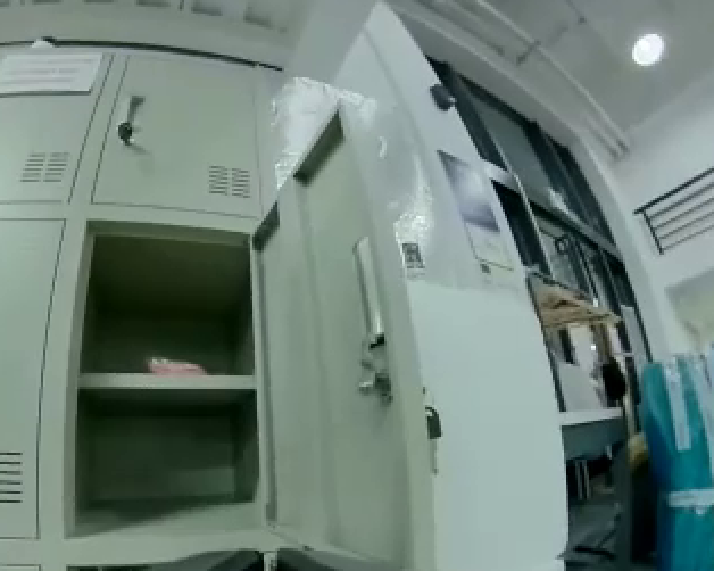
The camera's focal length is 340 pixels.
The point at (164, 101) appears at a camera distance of 0.564 m.
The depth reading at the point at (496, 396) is 0.552 m.
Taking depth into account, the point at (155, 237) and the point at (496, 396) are 0.590 m apart.
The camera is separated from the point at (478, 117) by 3.334 m.
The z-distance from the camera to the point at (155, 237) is 0.454 m.
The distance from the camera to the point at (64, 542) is 0.204 m.
